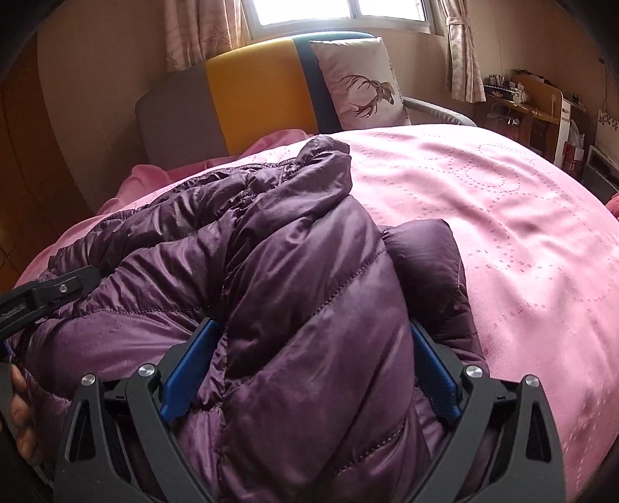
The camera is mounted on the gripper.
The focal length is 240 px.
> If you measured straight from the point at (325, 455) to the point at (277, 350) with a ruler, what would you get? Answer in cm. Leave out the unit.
4.7
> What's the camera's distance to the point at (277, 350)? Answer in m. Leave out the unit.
0.092
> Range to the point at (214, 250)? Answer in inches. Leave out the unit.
5.4
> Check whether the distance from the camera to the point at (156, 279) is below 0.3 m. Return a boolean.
true
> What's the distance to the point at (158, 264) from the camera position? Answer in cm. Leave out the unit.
13.4
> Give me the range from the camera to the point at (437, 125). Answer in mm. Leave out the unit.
373
